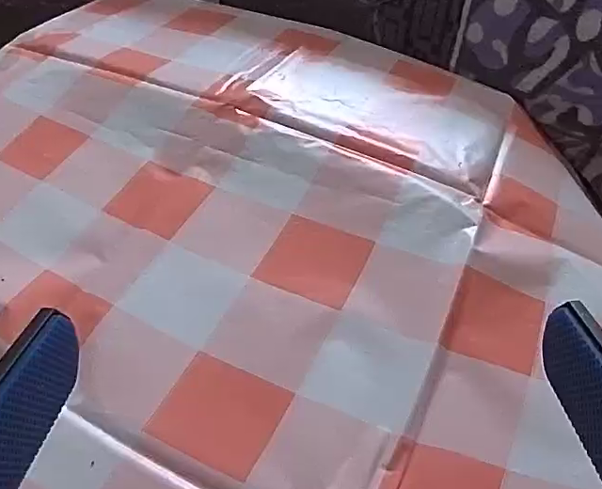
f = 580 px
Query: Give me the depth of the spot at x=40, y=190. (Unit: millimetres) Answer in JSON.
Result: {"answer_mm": 378}
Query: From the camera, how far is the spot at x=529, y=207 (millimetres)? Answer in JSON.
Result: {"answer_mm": 394}
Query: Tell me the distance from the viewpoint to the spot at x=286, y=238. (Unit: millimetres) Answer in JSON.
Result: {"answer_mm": 359}
